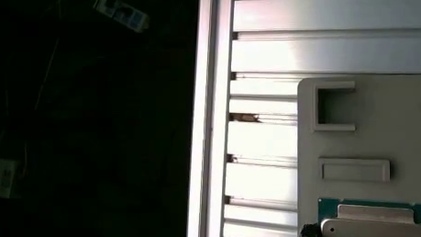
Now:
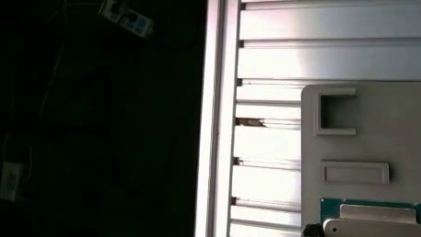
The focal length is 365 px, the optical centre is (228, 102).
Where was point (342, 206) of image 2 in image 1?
[340, 206]
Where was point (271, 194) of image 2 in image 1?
[266, 192]
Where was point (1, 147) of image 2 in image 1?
out of view
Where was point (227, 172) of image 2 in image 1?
[221, 169]
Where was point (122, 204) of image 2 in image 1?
[118, 201]
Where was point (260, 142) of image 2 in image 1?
[255, 139]
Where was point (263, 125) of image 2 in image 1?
[258, 120]
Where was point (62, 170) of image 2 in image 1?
[58, 167]
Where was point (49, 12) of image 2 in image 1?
[42, 7]
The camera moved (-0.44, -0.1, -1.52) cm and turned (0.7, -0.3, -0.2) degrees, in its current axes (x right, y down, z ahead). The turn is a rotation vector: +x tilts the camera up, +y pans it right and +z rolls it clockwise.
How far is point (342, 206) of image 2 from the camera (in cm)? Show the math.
In image 1: (340, 206)
Lens distortion: small
With the camera's turn undone = (340, 206) rotated by (-0.7, 0.3, 0.2) degrees = (342, 211)
Parallax in y = 211 - 206 = 5 px, too small to triangulate
Depth by eye ≈ 17.4 cm
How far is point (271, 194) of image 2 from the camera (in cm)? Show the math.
In image 1: (266, 192)
Lens distortion: small
With the camera's turn undone = (266, 192) rotated by (-0.7, 0.3, 0.2) degrees = (268, 197)
Parallax in x = 268 - 271 = -3 px, too small to triangulate
Depth by eye ≈ 33.6 cm
